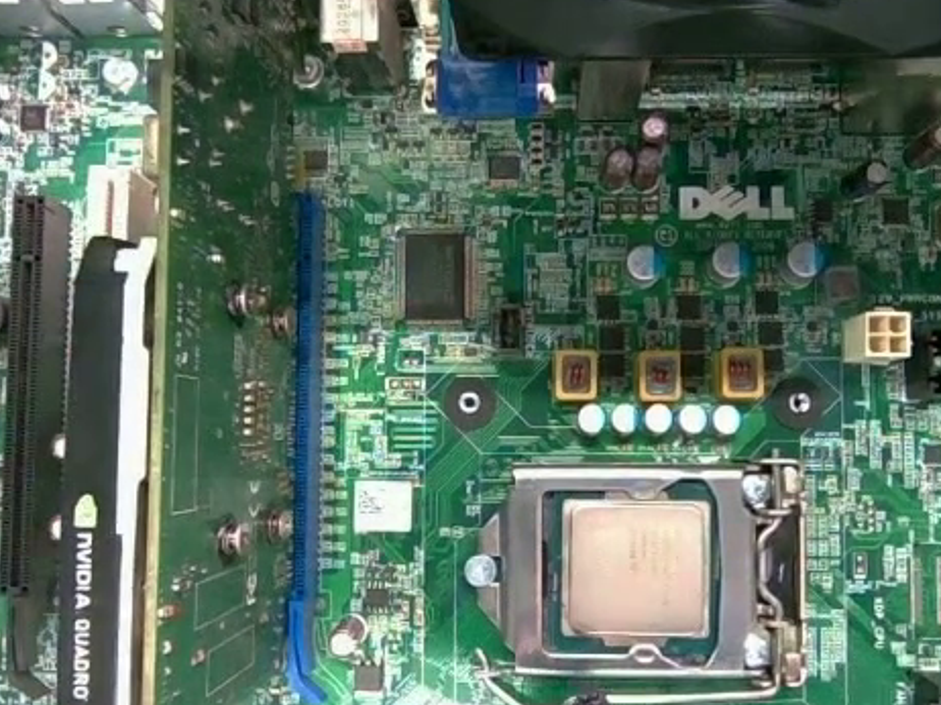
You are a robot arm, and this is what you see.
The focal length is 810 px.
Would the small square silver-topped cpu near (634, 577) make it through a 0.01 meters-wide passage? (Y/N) N.
